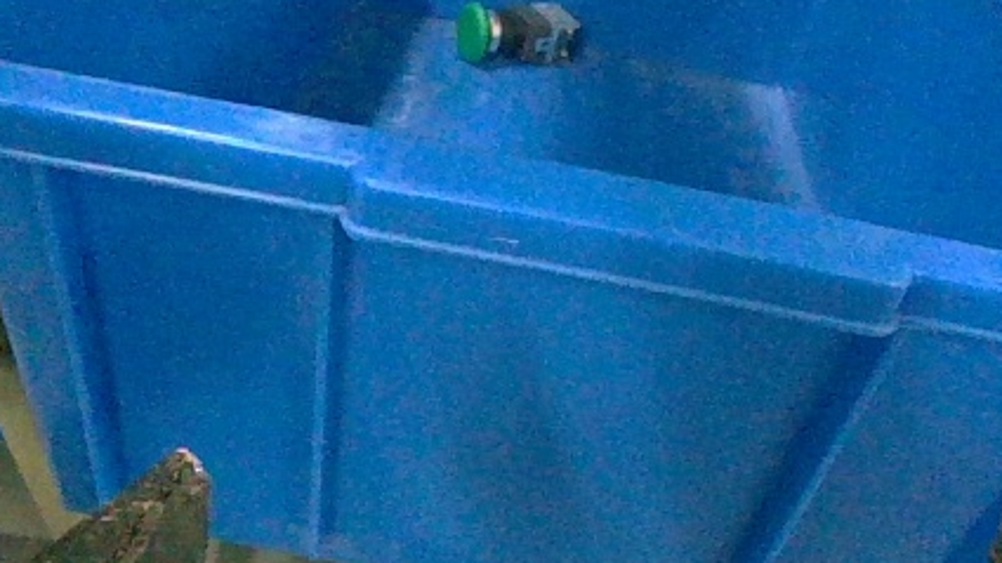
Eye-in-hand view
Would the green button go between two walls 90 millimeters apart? yes
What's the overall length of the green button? ~81 millimeters
